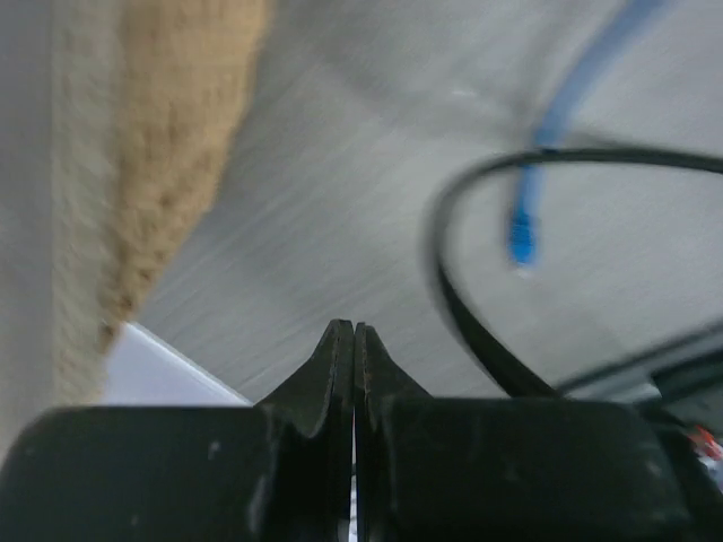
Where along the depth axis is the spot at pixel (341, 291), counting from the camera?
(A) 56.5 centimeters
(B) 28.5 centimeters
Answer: B
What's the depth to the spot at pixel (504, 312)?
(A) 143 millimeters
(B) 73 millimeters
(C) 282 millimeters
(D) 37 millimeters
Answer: C
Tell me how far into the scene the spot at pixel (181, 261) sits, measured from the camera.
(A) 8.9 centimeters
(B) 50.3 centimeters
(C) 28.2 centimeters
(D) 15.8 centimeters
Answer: C
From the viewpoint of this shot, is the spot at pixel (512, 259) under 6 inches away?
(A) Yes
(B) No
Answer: B
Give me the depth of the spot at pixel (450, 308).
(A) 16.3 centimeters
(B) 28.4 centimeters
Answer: B
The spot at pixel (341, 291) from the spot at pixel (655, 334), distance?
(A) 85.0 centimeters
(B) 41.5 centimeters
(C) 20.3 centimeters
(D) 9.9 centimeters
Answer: C
